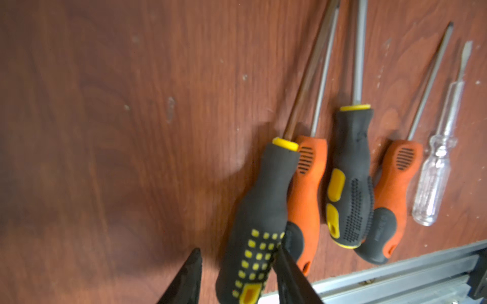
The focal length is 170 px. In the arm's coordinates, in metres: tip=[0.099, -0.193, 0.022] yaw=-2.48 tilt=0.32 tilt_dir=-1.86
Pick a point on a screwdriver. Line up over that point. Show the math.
Screwdriver: at (403, 157)
Going straight down, the gripper lands at: (238, 254)
Offset right in the picture: about 0.115 m
Offset up in the picture: about 0.042 m
Picture right, in the arm's axes = (cos(yaw), sin(yaw)) = (cos(-2.48), sin(-2.48)) = (-0.789, -0.614)
Picture up, in the arm's axes = (-sin(yaw), cos(yaw)) = (0.614, -0.789)
Move = offset right * picture right + offset up * picture up = 0.115 * (-0.789, -0.614) + 0.042 * (0.614, -0.789) = (-0.065, -0.104) m
Goal = tip + move = (0.099, -0.193) + (-0.065, -0.104) = (0.034, -0.297) m
Length of the move = sqrt((-0.065)^2 + (-0.104)^2) = 0.123 m
Lined up before the move (within 0.02 m)? 0.123 >= 0.02, so no
